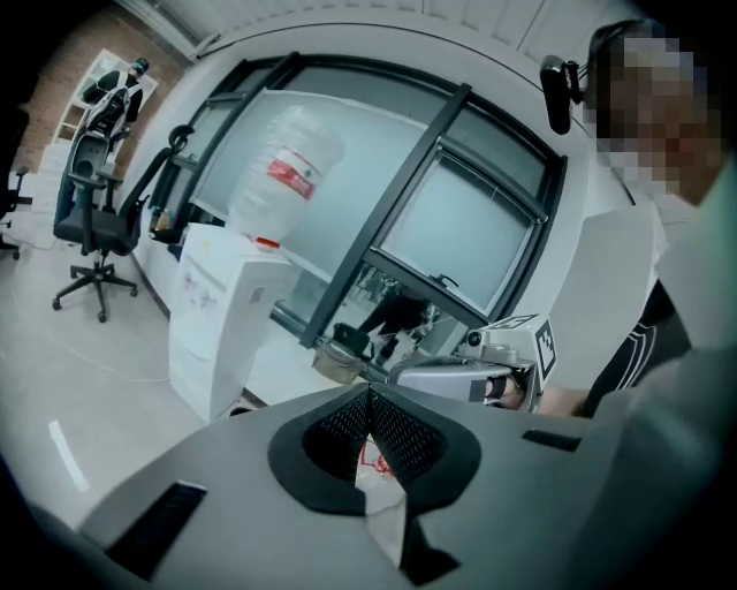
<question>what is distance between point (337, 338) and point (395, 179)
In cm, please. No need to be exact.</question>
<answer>approximately 107 centimeters</answer>
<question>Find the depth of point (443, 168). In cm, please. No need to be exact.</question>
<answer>approximately 87 centimeters</answer>
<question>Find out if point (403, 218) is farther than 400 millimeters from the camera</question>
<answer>yes</answer>
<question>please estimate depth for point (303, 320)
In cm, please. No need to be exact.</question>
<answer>approximately 113 centimeters</answer>
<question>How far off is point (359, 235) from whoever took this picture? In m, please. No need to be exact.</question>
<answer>approximately 0.88 meters</answer>
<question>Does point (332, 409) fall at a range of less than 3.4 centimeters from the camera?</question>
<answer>no</answer>
